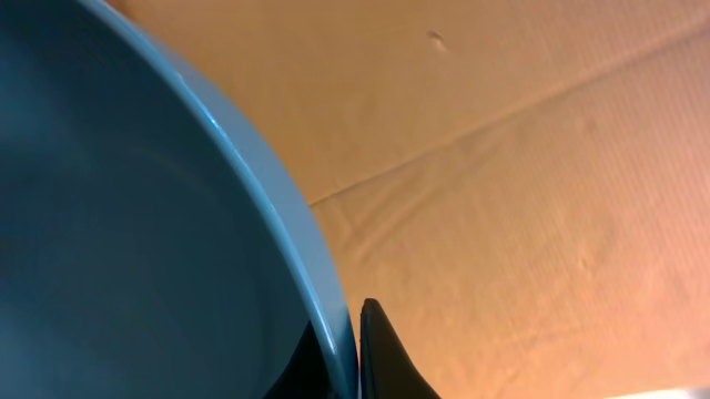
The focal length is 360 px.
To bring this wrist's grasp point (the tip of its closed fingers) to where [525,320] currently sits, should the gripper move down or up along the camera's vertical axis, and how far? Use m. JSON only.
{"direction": "down", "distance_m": 0.130}

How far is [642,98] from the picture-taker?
37.1 centimetres

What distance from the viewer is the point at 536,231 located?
0.44m

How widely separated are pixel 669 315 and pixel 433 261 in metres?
0.28

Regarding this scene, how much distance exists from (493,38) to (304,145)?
26.3 centimetres

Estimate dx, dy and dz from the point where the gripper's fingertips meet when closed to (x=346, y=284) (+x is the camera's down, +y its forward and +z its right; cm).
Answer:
(9.5, 44.4, -0.7)

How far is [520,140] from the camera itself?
16.36 inches

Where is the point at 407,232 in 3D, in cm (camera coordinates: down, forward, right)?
(4.7, 48.9, 7.6)

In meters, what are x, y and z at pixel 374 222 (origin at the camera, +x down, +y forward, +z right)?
(0.034, 0.499, 0.032)

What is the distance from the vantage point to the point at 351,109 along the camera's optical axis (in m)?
0.46

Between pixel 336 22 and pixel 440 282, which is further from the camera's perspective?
pixel 440 282

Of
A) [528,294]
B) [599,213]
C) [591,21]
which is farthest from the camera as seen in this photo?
[528,294]

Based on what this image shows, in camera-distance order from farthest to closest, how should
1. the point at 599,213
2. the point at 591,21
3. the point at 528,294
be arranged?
the point at 528,294 > the point at 599,213 > the point at 591,21

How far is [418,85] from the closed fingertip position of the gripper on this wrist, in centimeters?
38.2

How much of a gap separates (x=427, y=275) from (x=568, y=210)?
193 mm

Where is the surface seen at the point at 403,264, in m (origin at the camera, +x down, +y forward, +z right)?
(0.093, 0.504, 0.072)

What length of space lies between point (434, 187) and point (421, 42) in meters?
0.17

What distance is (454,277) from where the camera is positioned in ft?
1.61

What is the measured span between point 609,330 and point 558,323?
5.9cm

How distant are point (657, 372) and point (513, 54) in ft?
1.43

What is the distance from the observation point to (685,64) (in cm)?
35.4

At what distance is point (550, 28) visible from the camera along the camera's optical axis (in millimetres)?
374

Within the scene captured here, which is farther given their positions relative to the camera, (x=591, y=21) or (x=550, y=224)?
(x=550, y=224)

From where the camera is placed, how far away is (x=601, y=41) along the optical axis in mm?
366

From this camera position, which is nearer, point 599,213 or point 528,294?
point 599,213

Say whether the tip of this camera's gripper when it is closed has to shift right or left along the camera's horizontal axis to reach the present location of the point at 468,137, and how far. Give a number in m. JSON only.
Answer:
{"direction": "right", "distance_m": 0.140}

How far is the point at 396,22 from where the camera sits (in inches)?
16.29
